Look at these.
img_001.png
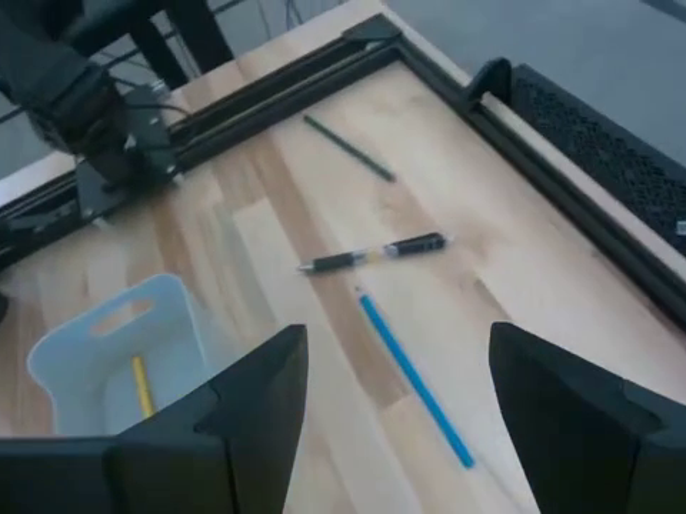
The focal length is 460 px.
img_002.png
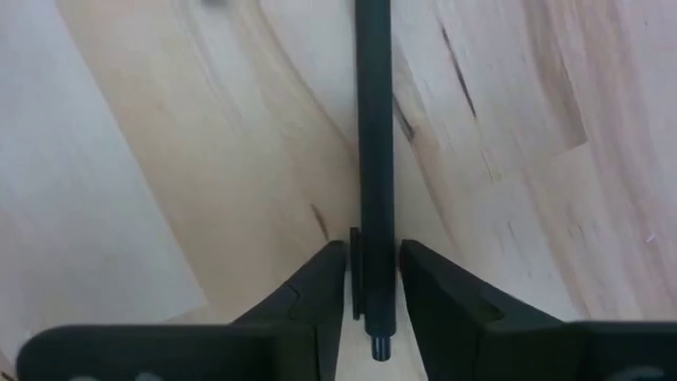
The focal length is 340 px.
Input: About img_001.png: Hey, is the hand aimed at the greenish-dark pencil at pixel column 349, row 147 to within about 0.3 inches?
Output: No.
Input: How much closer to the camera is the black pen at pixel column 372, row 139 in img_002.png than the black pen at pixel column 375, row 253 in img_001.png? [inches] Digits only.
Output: 13.6
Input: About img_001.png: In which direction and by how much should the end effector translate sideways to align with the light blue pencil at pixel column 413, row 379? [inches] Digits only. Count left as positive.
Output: -1.4
